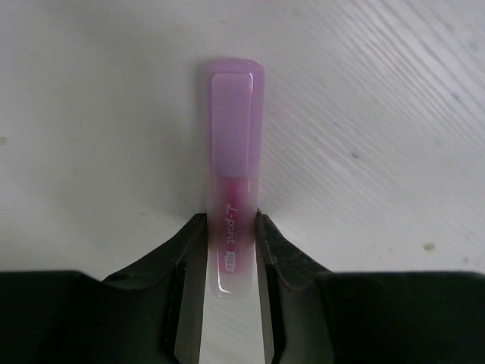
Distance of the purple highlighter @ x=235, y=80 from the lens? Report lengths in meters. about 0.111 meters
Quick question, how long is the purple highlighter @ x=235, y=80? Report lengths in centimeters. about 11.4 centimeters
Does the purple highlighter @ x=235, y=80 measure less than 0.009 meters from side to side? nope
